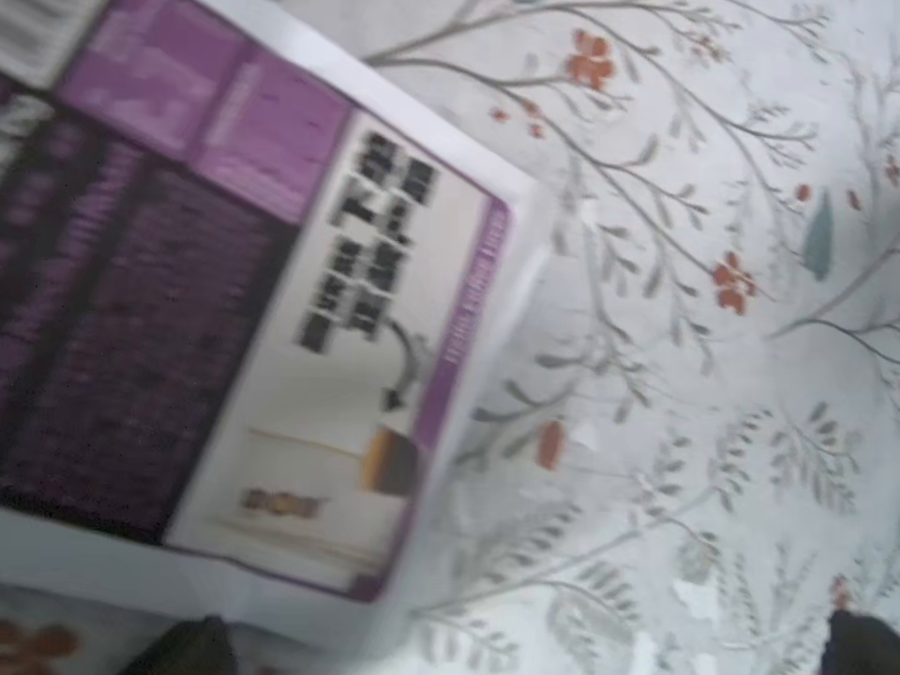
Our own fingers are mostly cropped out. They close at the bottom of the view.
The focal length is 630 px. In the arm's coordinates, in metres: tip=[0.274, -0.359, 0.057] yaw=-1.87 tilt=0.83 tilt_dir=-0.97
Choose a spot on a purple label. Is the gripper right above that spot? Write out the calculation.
Purple label: pixel (159, 56)
Spot straight below the gripper: (411, 587)
Error right in the picture ≈ -0.051 m
Error up in the picture ≈ 0.091 m
Picture right, in the arm's axes = (cos(yaw), sin(yaw)) = (cos(-1.87), sin(-1.87)) = (-0.295, -0.956)
Picture up, in the arm's axes = (-sin(yaw), cos(yaw)) = (0.956, -0.295)
Move = error right * picture right + error up * picture up = -0.051 * (-0.295, -0.956) + 0.091 * (0.956, -0.295) = (0.102, 0.022) m
Target = tip + move = (0.274, -0.359) + (0.102, 0.022) = (0.376, -0.337) m
Distance to move = sqrt(0.102^2 + 0.022^2) = 0.104 m
Lined up (within 0.02 m)? 0.104 >= 0.02, so no
